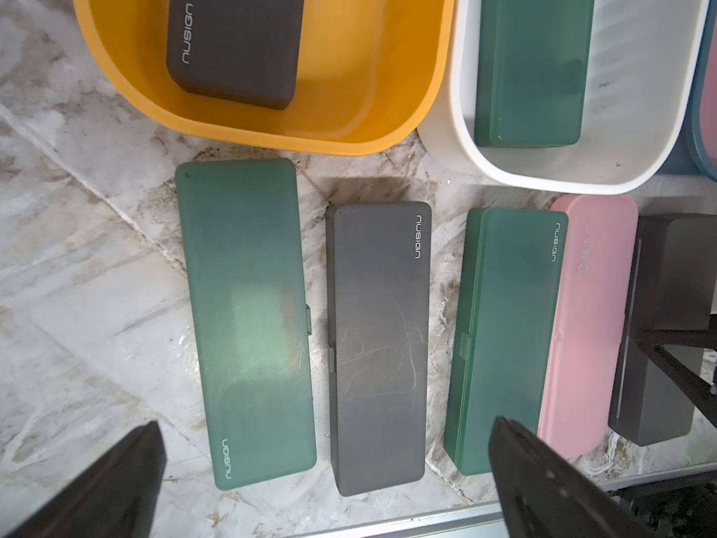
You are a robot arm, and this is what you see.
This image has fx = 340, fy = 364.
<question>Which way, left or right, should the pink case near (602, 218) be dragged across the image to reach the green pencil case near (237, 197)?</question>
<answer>left</answer>
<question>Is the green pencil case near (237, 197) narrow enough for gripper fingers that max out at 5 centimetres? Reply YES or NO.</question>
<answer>NO</answer>
